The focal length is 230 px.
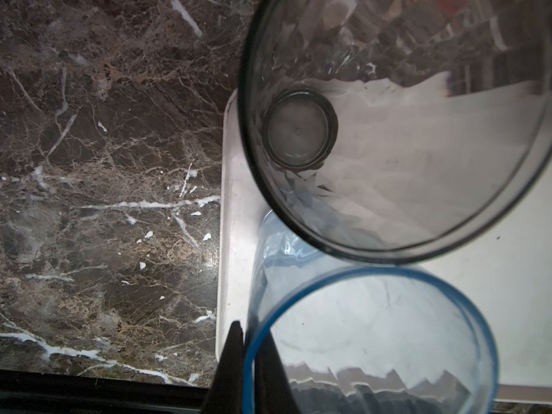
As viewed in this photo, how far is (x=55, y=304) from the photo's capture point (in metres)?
0.21

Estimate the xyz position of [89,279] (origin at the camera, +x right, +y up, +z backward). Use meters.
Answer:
(-0.184, -0.067, -0.210)

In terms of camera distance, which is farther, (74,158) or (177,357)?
(177,357)

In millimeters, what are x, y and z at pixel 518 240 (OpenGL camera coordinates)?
(216, -28, -241)

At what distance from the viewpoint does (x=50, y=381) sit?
0.760 ft

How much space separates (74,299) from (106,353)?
0.07m

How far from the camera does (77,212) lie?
0.19 meters

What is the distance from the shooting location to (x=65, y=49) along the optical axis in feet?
0.54

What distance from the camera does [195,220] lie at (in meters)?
0.21

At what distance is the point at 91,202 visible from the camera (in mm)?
193

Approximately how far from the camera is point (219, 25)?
174 millimetres

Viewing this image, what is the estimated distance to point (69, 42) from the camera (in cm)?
16.3

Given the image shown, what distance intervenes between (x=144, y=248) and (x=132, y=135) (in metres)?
0.10

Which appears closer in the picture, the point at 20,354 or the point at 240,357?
the point at 240,357

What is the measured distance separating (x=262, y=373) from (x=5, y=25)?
28.9cm

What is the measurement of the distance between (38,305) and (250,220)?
0.762ft

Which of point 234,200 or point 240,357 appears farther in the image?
point 234,200
